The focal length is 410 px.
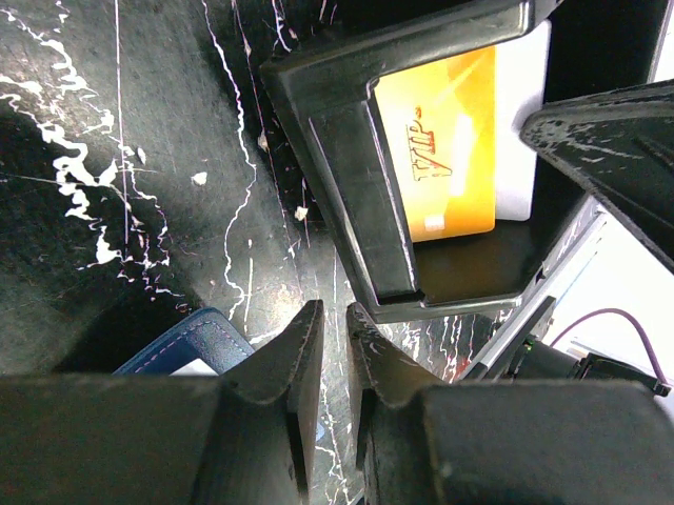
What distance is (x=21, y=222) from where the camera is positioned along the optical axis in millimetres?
104

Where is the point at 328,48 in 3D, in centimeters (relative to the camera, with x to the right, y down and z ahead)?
(-0.3, -5.3, 10.4)

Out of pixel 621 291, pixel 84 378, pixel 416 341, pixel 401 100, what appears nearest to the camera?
pixel 84 378

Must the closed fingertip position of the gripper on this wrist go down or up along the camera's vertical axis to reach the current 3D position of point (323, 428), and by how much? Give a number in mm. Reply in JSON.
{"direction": "down", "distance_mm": 85}

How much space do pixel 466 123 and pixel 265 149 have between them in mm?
74

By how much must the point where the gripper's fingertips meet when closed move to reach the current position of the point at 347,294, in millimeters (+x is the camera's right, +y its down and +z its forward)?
(6, 1, 67)

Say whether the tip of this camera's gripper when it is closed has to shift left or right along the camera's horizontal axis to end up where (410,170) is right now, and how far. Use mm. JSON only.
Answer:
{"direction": "right", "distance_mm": 30}

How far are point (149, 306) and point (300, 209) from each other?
70mm

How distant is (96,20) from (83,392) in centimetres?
10.4

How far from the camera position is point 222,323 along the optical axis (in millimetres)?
135

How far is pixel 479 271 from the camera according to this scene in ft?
0.580

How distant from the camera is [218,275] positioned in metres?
0.153

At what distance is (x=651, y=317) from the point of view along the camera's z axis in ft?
2.136

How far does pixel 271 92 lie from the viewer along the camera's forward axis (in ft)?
0.367

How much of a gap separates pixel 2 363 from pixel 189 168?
0.075m

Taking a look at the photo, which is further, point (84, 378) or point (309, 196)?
point (309, 196)

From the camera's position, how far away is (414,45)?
0.324 ft

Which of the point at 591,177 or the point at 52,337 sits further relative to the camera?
the point at 591,177

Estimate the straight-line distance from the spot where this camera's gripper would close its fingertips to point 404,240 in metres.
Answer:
0.036

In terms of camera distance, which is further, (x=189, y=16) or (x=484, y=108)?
(x=484, y=108)

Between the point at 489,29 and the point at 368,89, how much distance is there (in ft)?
0.104

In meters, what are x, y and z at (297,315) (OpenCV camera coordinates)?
(-0.012, 0.018, 0.125)

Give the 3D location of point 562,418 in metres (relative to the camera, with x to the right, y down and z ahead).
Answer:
(0.018, 0.013, 0.032)

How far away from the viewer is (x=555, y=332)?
640 mm

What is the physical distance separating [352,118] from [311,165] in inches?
0.85

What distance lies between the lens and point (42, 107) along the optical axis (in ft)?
0.324

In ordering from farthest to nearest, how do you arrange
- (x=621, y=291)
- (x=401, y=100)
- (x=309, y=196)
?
(x=621, y=291)
(x=309, y=196)
(x=401, y=100)
